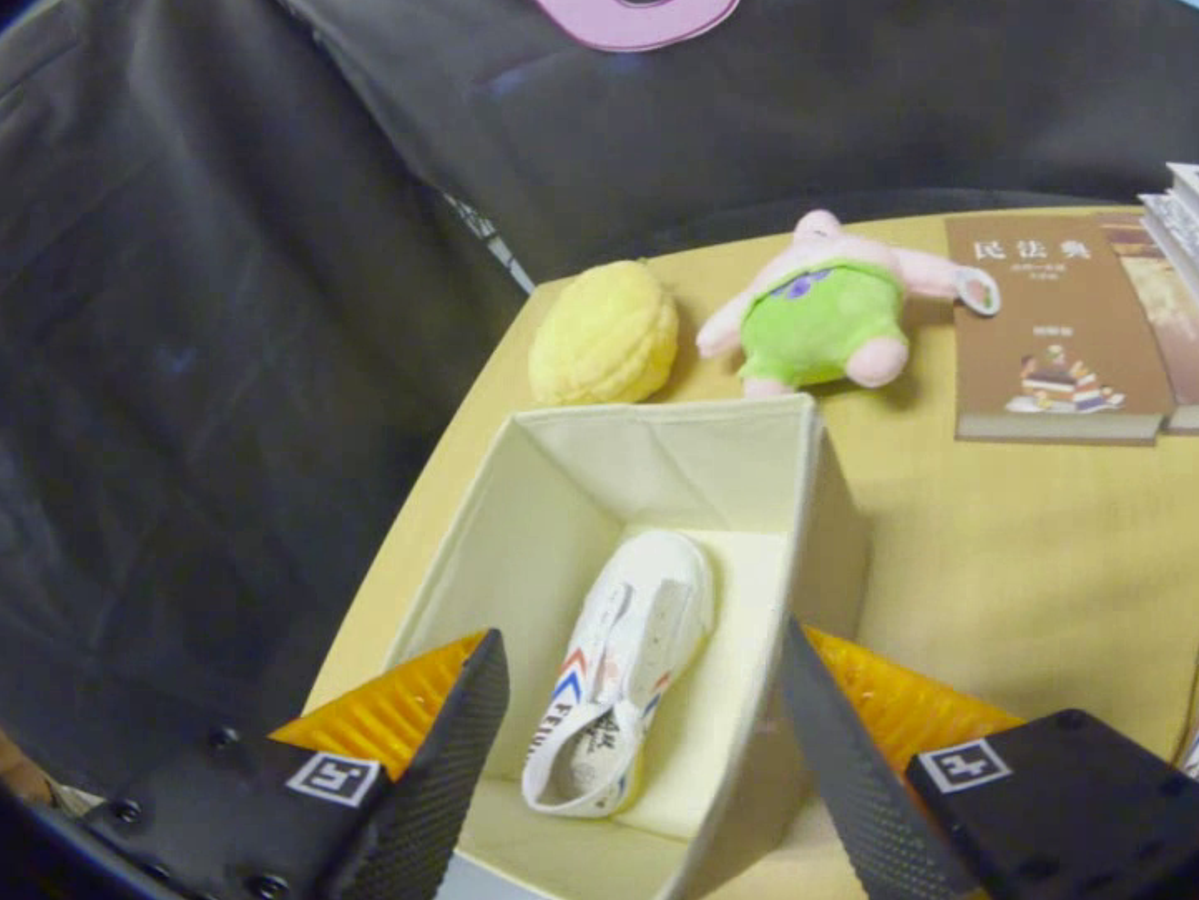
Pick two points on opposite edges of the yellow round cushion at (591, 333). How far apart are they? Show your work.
Actual size ~ 15.2 cm
Edge pixels: (532, 336), (680, 329)
Size in pixels = sqrt((680 - 532)**2 + (336 - 329)**2) = 148 px
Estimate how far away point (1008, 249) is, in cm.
40.4
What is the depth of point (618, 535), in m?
0.441
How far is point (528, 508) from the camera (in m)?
0.360
